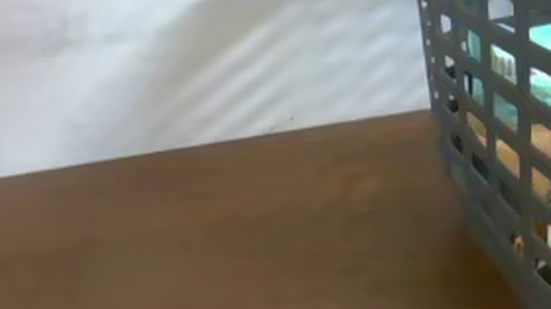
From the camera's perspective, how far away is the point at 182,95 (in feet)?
2.006

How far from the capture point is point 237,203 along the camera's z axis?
20.32 inches

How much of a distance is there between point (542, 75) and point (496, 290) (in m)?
0.143

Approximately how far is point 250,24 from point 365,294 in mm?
293

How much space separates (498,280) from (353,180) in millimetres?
160

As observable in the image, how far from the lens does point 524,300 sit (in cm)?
36.7

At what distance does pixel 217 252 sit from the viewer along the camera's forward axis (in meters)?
0.452

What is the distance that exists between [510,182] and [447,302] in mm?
83

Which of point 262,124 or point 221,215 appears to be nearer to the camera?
point 221,215

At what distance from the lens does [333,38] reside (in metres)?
0.605

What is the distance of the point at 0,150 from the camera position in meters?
0.612

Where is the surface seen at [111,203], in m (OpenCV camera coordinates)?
(-0.144, 0.042, 0.544)

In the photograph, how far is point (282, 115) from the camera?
630 mm

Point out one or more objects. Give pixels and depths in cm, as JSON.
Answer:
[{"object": "white backdrop", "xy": [30, 28], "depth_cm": 57.0}]

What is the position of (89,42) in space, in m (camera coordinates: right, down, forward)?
(-0.172, -0.103, 0.582)

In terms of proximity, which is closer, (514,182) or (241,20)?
(514,182)

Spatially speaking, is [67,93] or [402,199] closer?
[402,199]

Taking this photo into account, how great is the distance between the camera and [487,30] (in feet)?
1.033
